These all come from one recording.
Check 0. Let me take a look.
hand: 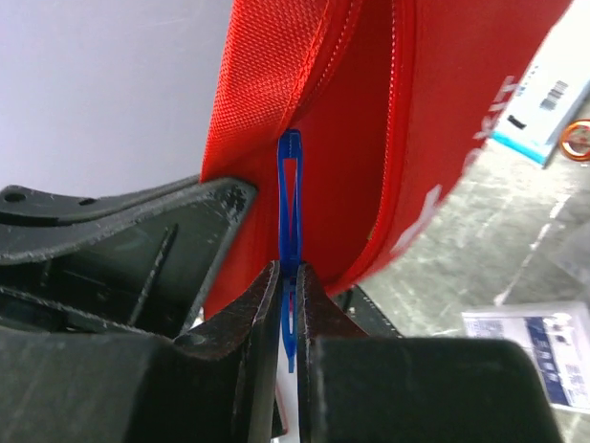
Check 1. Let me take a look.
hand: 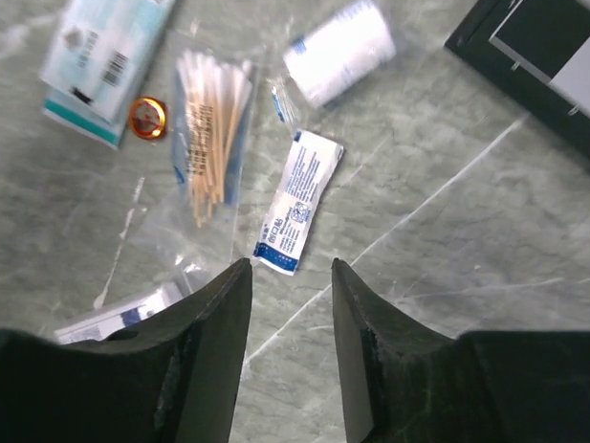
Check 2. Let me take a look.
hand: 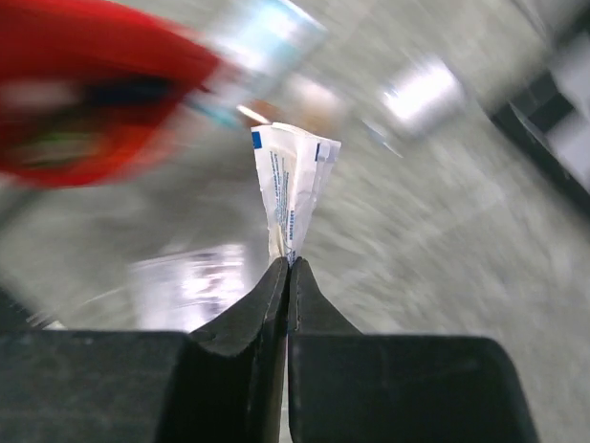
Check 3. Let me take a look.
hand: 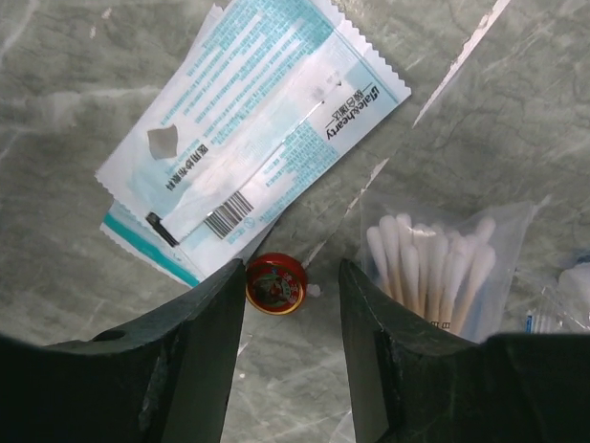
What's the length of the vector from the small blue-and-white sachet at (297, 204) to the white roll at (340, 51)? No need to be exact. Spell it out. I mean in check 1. Eight centimetres
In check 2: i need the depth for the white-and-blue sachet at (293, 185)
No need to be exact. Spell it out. Thirteen centimetres
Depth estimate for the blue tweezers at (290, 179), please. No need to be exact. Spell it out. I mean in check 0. Thirteen centimetres
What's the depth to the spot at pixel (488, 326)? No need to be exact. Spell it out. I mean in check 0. Twenty-eight centimetres
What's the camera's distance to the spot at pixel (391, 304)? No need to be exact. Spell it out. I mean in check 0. Forty-one centimetres
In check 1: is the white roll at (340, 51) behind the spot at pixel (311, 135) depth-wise No
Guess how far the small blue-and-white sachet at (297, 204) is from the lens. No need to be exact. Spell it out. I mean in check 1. Twenty-two centimetres
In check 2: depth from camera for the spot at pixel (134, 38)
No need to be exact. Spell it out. Fourteen centimetres
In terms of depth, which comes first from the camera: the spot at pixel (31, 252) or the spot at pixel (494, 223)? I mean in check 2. The spot at pixel (494, 223)
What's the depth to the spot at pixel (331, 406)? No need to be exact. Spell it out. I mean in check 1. Twenty-five centimetres
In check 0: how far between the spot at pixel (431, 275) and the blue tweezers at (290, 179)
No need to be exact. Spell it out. Twenty-seven centimetres
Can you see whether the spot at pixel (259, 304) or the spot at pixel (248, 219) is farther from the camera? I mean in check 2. The spot at pixel (248, 219)
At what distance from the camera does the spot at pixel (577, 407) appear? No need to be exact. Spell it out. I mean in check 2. Twenty-six centimetres
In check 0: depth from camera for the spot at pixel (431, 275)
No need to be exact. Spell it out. Thirty-six centimetres
